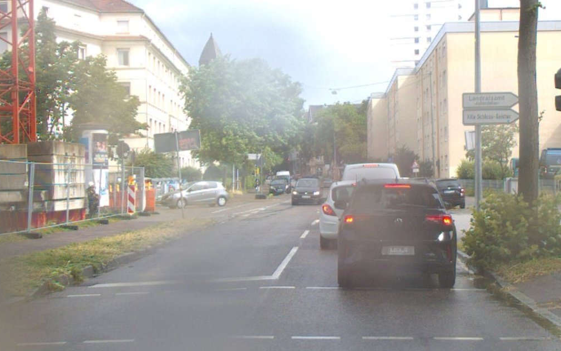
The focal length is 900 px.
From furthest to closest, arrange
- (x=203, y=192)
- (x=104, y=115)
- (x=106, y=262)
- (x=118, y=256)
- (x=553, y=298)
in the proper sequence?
1. (x=203, y=192)
2. (x=104, y=115)
3. (x=118, y=256)
4. (x=106, y=262)
5. (x=553, y=298)

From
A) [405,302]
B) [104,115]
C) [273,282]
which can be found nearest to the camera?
[405,302]

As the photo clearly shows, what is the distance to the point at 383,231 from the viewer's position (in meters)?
12.8

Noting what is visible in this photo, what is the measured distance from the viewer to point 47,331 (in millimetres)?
10281

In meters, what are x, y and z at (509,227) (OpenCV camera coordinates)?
(3.82, 0.83, 14.66)

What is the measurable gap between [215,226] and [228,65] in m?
40.6

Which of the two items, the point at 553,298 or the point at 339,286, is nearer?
the point at 553,298

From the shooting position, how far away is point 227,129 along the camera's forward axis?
6974 centimetres

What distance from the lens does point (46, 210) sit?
32982 mm

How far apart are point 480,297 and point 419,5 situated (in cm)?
1005

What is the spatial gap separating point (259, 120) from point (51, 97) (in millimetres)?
28283

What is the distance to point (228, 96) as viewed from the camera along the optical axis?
232ft

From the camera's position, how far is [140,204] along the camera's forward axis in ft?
144

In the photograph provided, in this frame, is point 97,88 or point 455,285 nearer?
point 455,285

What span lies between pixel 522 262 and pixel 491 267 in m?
0.53

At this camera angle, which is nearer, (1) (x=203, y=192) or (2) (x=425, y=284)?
(2) (x=425, y=284)

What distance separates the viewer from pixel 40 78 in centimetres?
4377

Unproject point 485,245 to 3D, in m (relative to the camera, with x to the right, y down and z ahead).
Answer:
(3.39, 1.10, 14.61)

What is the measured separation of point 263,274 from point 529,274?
175 inches

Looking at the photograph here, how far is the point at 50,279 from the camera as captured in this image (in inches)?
568

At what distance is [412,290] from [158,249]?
10.9m

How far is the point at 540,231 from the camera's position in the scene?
14.6 metres

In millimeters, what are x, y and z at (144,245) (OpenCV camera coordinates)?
(-3204, 1591, 21609)
